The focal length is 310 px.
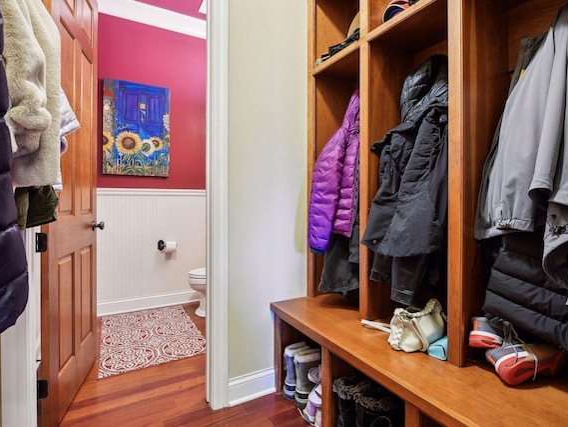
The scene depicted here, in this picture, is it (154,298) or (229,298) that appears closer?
(229,298)

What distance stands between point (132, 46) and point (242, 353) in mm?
2850

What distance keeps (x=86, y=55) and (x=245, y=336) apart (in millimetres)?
1745

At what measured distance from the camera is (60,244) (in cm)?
138

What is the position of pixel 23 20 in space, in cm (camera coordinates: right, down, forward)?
(-59, -43, 69)

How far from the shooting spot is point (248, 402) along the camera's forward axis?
5.07 ft

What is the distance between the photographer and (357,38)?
147 cm

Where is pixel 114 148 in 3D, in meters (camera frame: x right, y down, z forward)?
(-1.54, -0.59, 2.78)

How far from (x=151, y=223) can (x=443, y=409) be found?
2.71 meters

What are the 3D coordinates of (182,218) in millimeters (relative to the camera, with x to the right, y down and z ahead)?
(-1012, 49, 3060)

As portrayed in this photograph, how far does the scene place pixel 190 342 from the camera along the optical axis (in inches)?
86.0

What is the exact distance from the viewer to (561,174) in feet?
2.69

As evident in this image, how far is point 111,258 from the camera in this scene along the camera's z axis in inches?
108

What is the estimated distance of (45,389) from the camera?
125 cm

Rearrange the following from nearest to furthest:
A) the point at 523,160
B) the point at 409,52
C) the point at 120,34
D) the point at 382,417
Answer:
the point at 523,160 → the point at 382,417 → the point at 409,52 → the point at 120,34

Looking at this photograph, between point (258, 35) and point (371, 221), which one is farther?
point (258, 35)

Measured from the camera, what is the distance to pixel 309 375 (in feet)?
4.79

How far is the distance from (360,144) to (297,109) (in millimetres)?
503

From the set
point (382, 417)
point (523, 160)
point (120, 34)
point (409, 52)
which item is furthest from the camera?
point (120, 34)

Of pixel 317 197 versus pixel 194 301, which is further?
pixel 194 301

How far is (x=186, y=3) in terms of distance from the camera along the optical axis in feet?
9.30

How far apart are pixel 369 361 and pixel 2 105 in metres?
1.19

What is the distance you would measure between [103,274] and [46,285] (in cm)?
160
